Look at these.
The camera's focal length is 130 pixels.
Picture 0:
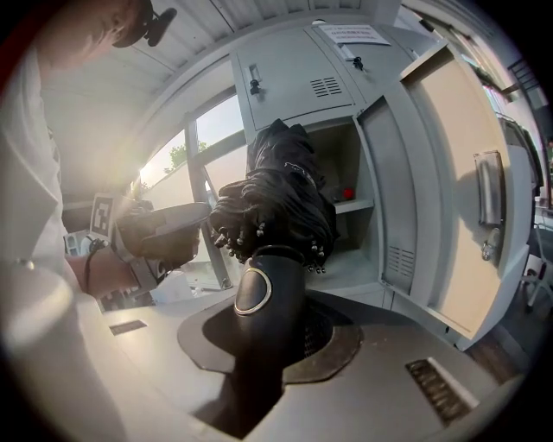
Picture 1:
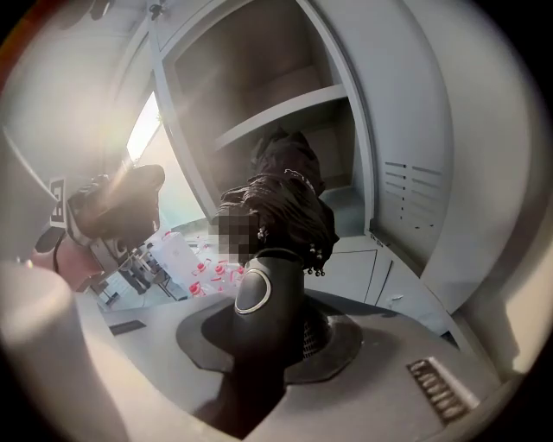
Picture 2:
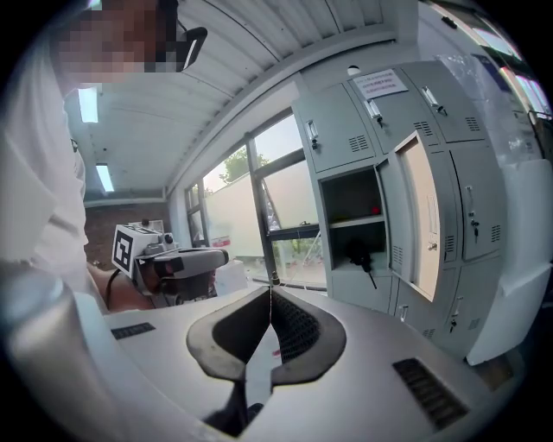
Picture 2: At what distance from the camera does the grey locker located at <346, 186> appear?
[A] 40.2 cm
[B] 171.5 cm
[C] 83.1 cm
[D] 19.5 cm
C

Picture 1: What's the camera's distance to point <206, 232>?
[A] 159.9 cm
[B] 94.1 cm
A

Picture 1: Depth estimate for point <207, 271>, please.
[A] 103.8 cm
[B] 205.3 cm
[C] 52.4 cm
A

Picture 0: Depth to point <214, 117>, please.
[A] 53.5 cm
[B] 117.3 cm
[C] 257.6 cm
B

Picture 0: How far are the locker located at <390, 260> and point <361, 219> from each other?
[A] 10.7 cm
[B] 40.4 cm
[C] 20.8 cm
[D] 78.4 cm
C

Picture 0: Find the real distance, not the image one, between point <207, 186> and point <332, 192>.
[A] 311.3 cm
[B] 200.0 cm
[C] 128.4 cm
C

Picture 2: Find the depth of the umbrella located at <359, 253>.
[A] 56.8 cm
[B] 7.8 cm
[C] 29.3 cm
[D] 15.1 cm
A

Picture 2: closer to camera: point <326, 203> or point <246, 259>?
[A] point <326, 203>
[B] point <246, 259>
A

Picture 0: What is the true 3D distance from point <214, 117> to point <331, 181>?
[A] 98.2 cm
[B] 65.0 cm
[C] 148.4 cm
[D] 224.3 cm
C

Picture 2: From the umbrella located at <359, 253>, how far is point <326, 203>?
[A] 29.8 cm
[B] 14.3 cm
A

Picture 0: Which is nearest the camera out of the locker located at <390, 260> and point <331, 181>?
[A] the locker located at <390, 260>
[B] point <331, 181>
A

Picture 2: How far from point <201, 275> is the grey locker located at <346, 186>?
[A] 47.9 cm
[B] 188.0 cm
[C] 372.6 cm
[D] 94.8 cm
D

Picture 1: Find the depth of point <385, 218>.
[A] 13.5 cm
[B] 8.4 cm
A

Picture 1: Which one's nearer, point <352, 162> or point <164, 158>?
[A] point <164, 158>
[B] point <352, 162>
B

